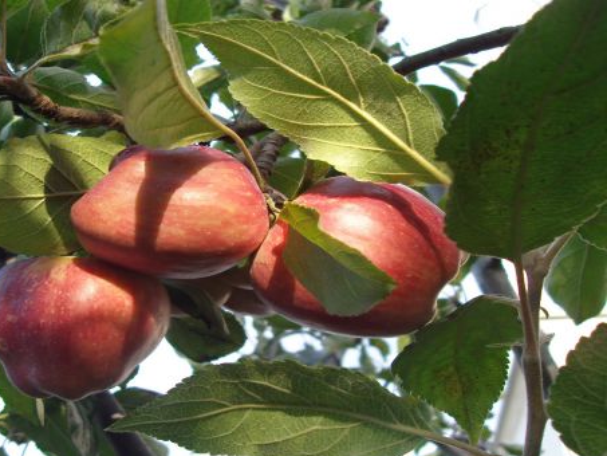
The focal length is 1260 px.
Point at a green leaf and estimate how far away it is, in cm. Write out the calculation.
Position in the image: (284, 417)
Opposite edges: (115, 423), (426, 425)
Size in the image = √((426 - 115)² + (425 - 423)²) = 311 px
Actual size ≈ 11.0 cm
Distance = focal length × actual size / size in the image = 1260 × 11.0 / 311 = 44.6 cm
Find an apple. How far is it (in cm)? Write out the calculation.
Position in the image: (374, 236)
Opposite edges: (251, 274), (454, 244)
Size in the image = √((454 - 251)² + (274 - 244)²) = 205 px
Actual size ≈ 6.8 cm
Distance = focal length × actual size / size in the image = 1260 × 6.8 / 205 = 41.8 cm
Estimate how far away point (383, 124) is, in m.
0.411
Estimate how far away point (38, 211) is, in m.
0.447
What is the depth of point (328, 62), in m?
0.405
